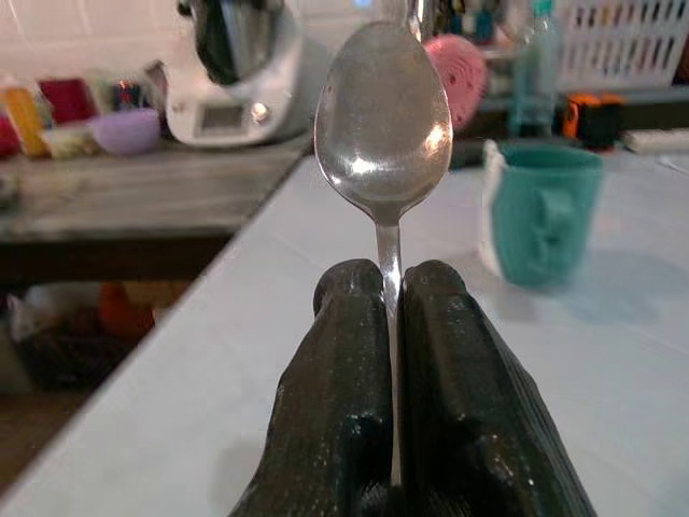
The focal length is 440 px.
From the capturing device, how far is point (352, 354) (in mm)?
65

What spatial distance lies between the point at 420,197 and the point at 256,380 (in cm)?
17.7

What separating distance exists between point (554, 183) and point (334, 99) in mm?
204

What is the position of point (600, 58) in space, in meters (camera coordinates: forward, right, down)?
(0.703, 0.410, -0.311)

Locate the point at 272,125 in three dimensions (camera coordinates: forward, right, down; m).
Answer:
(0.862, -0.144, -0.250)

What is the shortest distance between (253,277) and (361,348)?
327 mm

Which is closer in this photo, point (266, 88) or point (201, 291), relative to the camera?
point (201, 291)

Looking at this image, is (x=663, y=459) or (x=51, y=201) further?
(x=51, y=201)

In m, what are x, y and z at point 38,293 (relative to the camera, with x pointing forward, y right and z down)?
(1.251, -0.886, 0.120)

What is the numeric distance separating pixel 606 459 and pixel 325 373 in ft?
0.637

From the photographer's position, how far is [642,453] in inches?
7.74

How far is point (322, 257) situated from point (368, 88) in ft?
0.943

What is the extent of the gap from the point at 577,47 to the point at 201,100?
0.707 metres

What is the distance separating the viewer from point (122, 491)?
19.1cm

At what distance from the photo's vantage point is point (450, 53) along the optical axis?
688mm

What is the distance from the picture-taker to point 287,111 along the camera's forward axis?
88.1 cm

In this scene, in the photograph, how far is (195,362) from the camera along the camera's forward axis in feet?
0.904

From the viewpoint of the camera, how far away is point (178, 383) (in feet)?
0.843

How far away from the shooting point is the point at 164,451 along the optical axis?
8.31 inches

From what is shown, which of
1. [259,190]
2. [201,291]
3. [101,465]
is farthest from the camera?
[259,190]

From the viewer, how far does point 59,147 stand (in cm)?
93.6

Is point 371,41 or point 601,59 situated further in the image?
point 601,59

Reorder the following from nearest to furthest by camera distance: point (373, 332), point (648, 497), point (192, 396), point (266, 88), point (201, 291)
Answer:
point (373, 332), point (648, 497), point (192, 396), point (201, 291), point (266, 88)
